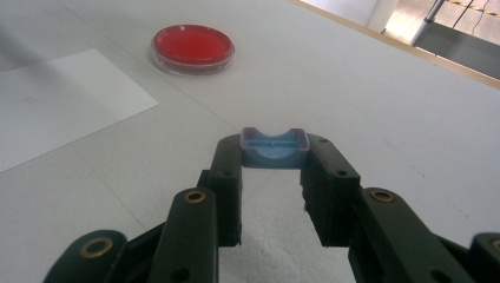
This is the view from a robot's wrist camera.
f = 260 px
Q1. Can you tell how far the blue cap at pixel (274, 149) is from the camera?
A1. About 8.4 cm.

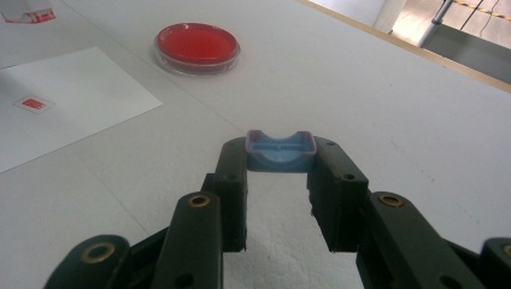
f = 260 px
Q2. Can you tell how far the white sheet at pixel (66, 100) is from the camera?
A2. About 18.5 cm.

